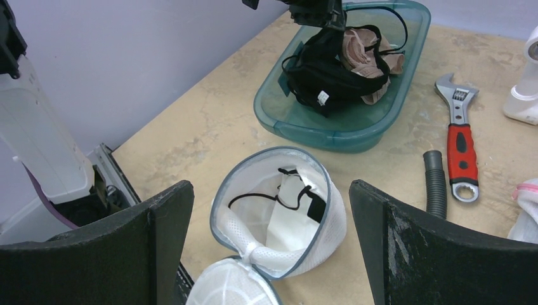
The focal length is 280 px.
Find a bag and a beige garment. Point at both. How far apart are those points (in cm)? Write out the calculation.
Bag: pixel (277, 218), depth ~ 42.5 cm
Beige garment: pixel (357, 63), depth ~ 48.3 cm
Offset across the image ~ 29.5 cm
Depth offset = 48.3 - 42.5 = 5.8 cm
Total distance = sqrt(offset across the image**2 + depth offset**2) = sqrt(29.5**2 + 5.8**2) = 30.1 cm
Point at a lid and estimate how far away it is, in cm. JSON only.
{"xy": [230, 284], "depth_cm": 36.3}
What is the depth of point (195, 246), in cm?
46.1
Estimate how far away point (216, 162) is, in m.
0.557
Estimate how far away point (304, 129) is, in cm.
42.3
